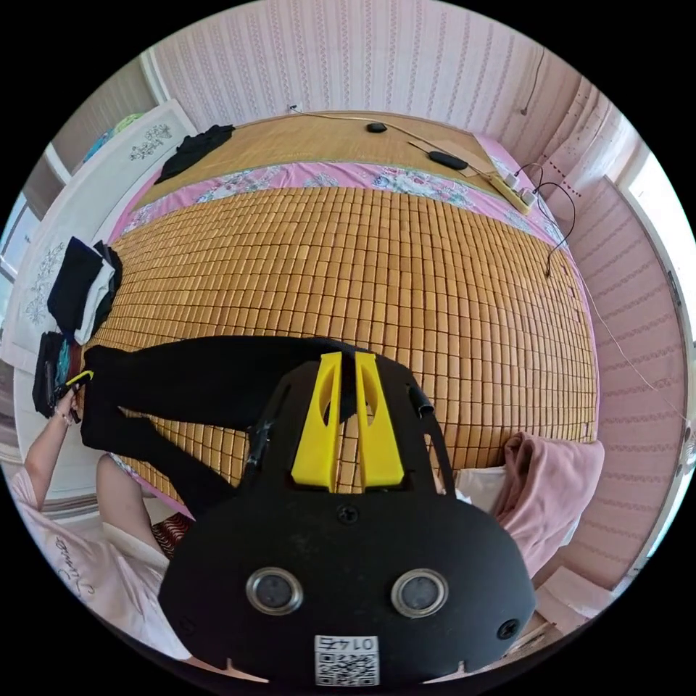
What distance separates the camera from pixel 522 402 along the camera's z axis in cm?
31.6

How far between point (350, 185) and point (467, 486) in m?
0.749

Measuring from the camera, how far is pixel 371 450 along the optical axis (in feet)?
0.216

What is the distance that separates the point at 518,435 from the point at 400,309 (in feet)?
1.085

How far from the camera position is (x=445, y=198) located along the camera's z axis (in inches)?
17.70

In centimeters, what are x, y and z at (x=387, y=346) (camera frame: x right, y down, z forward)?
(6.6, -1.4, 35.1)

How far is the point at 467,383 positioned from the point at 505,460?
6.44 inches

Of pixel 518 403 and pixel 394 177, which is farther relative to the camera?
pixel 394 177

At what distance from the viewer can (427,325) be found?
13.99 inches

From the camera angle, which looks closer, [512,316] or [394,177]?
[512,316]

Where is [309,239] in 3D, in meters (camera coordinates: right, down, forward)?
(-0.089, -0.257, 0.409)

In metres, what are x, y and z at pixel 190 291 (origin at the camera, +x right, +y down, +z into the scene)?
(-0.390, -0.153, 0.395)

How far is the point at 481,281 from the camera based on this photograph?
377 millimetres

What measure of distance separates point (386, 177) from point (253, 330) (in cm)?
58.3

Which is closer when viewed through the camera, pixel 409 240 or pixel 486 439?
pixel 486 439

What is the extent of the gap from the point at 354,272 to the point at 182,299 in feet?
1.385

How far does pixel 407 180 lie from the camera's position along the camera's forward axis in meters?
0.468

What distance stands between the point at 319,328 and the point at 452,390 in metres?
0.262

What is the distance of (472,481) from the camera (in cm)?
26.2

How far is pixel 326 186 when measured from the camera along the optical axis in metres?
0.462

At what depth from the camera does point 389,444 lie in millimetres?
67
